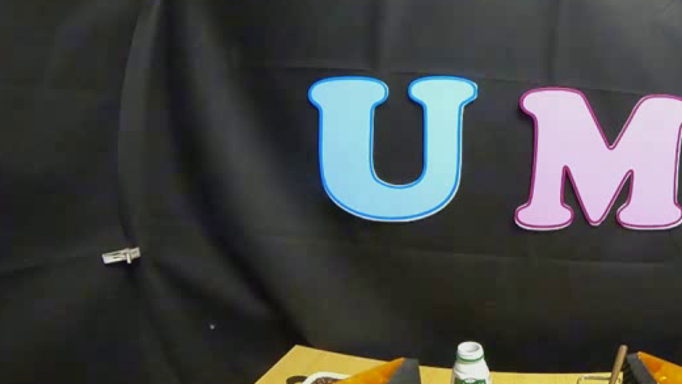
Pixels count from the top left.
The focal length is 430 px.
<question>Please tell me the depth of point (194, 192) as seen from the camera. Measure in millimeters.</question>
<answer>Its depth is about 957mm.</answer>
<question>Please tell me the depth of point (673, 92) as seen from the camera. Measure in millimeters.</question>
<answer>Its depth is about 593mm.</answer>
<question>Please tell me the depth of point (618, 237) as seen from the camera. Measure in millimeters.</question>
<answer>Its depth is about 664mm.</answer>
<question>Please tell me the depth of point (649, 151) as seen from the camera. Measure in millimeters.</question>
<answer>Its depth is about 617mm.</answer>
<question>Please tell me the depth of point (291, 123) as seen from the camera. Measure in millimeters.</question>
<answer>Its depth is about 881mm.</answer>
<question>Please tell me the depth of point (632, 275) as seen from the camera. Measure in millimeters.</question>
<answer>Its depth is about 658mm.</answer>
